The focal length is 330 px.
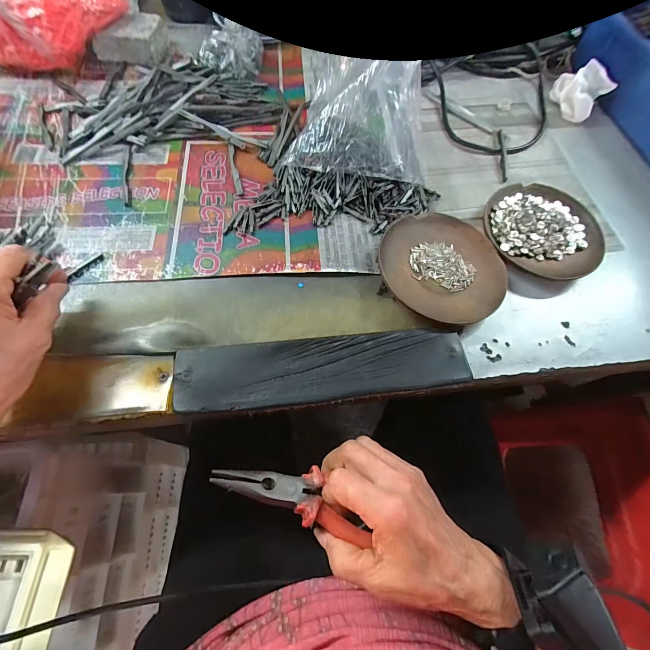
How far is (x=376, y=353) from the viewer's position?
0.27 metres

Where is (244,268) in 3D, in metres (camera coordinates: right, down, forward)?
(-0.073, -0.051, 0.300)

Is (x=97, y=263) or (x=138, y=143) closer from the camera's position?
(x=97, y=263)

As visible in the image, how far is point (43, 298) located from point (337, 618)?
12.65 inches

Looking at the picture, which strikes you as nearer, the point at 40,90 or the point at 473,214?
the point at 473,214

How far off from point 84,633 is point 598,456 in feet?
2.29

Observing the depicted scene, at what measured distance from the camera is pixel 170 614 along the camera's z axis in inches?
13.24

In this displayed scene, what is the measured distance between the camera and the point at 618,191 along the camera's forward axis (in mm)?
377

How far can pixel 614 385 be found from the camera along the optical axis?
0.48 metres

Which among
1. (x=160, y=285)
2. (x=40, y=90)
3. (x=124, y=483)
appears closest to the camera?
(x=160, y=285)

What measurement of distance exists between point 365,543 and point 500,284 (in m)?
0.23

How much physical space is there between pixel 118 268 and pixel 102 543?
39.4 cm

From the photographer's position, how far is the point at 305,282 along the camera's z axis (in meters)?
0.30

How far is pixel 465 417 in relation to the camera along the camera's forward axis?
51.8 centimetres

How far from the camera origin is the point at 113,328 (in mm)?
266

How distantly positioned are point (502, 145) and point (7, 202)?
0.53 meters

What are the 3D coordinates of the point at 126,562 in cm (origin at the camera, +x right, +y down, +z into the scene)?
(-30.4, 36.3, 50.9)

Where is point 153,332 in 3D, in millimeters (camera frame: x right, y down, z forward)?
(-138, 6, 266)

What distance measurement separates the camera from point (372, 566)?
0.21 metres

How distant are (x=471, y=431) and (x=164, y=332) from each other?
456mm

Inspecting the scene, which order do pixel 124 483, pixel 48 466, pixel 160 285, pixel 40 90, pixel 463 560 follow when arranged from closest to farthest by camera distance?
1. pixel 463 560
2. pixel 160 285
3. pixel 48 466
4. pixel 40 90
5. pixel 124 483

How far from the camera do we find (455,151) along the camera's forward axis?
388 mm

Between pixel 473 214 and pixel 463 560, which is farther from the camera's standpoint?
pixel 473 214
